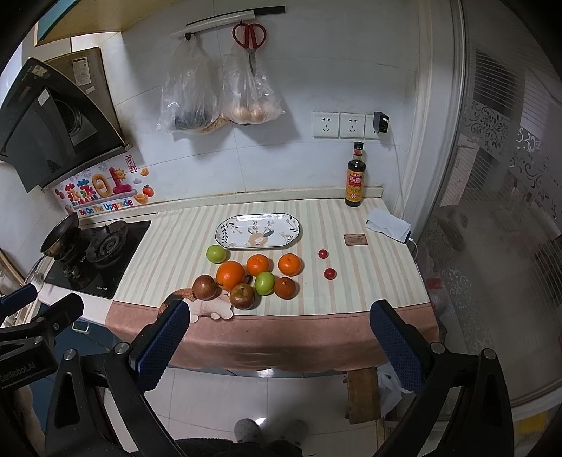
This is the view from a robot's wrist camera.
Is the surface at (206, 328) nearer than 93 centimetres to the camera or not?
Yep.
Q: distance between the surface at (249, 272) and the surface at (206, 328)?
The estimated distance from the surface at (206, 328) to the surface at (249, 272) is 20 centimetres.
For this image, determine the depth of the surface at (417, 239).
The surface at (417, 239) sits 76 centimetres from the camera.
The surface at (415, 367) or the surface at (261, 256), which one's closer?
Of the surface at (261, 256) and the surface at (415, 367), the camera is closer to the surface at (415, 367).
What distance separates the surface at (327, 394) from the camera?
The camera sees the surface at (327, 394) at a depth of 94 centimetres.
